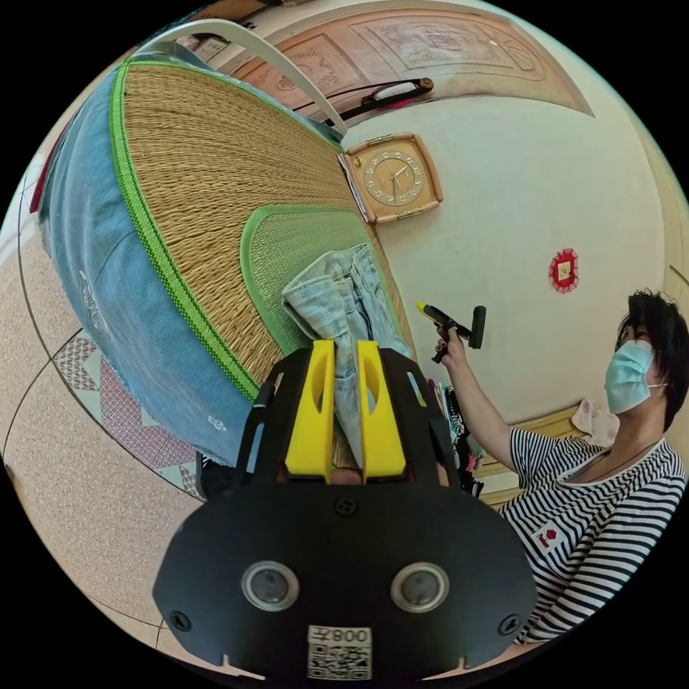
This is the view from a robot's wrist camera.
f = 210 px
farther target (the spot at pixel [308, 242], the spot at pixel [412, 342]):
spot at pixel [412, 342]
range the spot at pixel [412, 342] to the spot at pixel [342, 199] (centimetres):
98.2
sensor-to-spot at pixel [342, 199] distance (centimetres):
60.7
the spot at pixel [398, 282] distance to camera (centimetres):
114.5
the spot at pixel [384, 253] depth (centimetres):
106.4
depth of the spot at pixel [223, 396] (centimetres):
16.4
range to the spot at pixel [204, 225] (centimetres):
14.3
